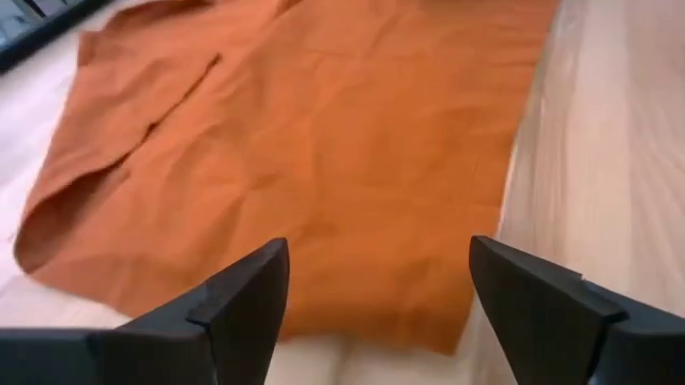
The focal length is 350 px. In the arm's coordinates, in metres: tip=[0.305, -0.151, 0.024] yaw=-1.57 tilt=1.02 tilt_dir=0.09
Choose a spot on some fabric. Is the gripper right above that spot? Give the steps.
Fabric: at (303, 121)
Going straight down, the gripper lands at: (384, 296)
Offset right in the image ≈ -0.042 m
Offset up in the image ≈ 0.117 m
Image right, in the arm's axes = (cos(yaw), sin(yaw)) = (cos(-1.57), sin(-1.57)) = (0.001, -1.000)
Image up, in the arm's axes = (-sin(yaw), cos(yaw)) = (1.000, 0.001)
Move = offset right · image right + offset up · image up = -0.042 · (0.001, -1.000) + 0.117 · (1.000, 0.001) = (0.117, 0.042) m
Target = tip + move = (0.305, -0.151) + (0.117, 0.042) = (0.422, -0.109) m
Length of the move = √(0.117² + 0.042²) = 0.124 m
Lined up (within 0.02 m)? 0.124 ≥ 0.02, so no
